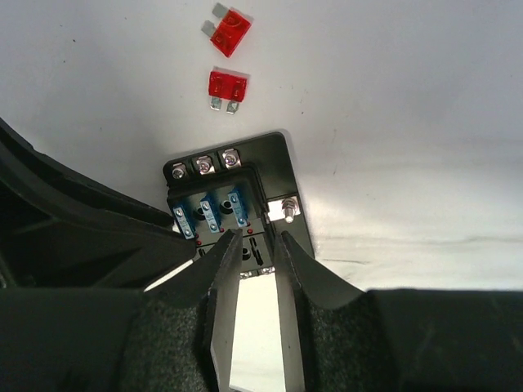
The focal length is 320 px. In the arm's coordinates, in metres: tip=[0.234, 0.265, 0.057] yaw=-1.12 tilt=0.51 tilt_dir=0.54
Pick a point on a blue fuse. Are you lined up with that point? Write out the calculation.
Blue fuse: at (234, 196)
Spot straight below the gripper: (255, 214)
Gap right in the picture: about -0.010 m
Gap up in the picture: about 0.013 m
Picture right, in the arm's axes = (cos(yaw), sin(yaw)) = (cos(-1.12), sin(-1.12)) = (0.436, -0.900)
Picture up, in the arm's axes = (-sin(yaw), cos(yaw)) = (0.900, 0.436)
Move = gap right * picture right + gap up * picture up = -0.010 * (0.436, -0.900) + 0.013 * (0.900, 0.436) = (0.007, 0.015) m
Goal = tip + move = (0.234, 0.265) + (0.007, 0.015) = (0.241, 0.280) m
Length of the move = sqrt(0.007^2 + 0.015^2) = 0.017 m
Lined up (within 0.02 m)? 0.017 < 0.02, so yes
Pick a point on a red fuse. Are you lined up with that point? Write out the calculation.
Red fuse: at (225, 86)
Spot straight below the gripper: (255, 214)
Gap right in the picture: about -0.015 m
Gap up in the picture: about 0.065 m
Picture right, in the arm's axes = (cos(yaw), sin(yaw)) = (cos(-1.12), sin(-1.12)) = (0.436, -0.900)
Picture up, in the arm's axes = (-sin(yaw), cos(yaw)) = (0.900, 0.436)
Move = gap right * picture right + gap up * picture up = -0.015 * (0.436, -0.900) + 0.065 * (0.900, 0.436) = (0.052, 0.042) m
Goal = tip + move = (0.234, 0.265) + (0.052, 0.042) = (0.286, 0.307) m
Length of the move = sqrt(0.052^2 + 0.042^2) = 0.067 m
Lined up (within 0.02 m)? 0.067 >= 0.02, so no
